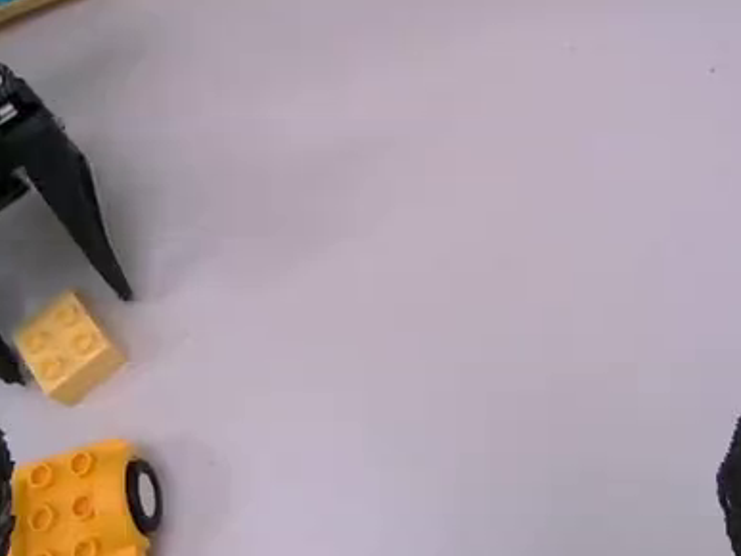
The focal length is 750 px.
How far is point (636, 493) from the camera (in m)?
0.27
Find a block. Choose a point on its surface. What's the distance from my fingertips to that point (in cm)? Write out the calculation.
Where the fingertips would meet: at (371, 463), depth ≈ 9.5 cm
Block: at (67, 351), depth ≈ 31.7 cm
Forward = object depth − fingertip depth = 31.7 − 9.5 = 22.2 cm
Right of the fingertips ≈ -12.7 cm
Down from the fingertips ≈ 3.5 cm
Straight-line distance = √(forward² + right² + down²) = √(22.2² + (-12.7)² + 3.5²) = 25.8 cm
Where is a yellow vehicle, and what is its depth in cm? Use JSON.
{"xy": [89, 505], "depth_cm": 27.6}
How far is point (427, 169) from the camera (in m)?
0.36
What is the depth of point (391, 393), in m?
0.31
